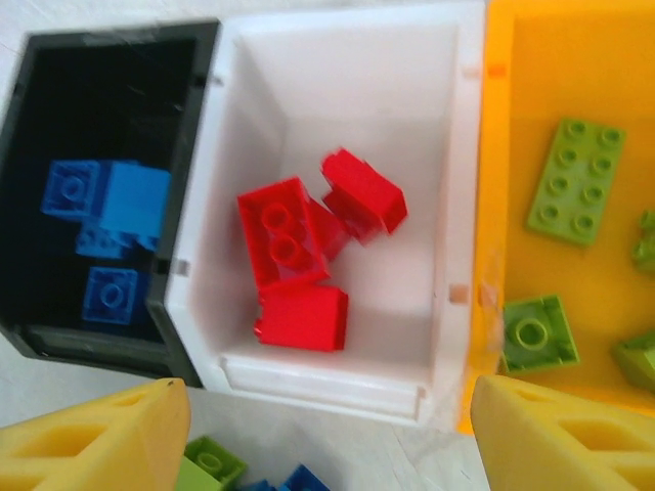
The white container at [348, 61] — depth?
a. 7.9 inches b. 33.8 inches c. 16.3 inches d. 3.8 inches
a.
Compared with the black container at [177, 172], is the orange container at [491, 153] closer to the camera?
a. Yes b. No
a.
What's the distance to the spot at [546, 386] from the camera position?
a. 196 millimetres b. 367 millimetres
a.
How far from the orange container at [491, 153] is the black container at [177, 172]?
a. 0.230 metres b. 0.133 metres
b.
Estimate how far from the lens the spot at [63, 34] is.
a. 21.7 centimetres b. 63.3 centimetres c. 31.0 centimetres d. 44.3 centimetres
a.
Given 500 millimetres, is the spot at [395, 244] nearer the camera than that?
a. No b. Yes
b.
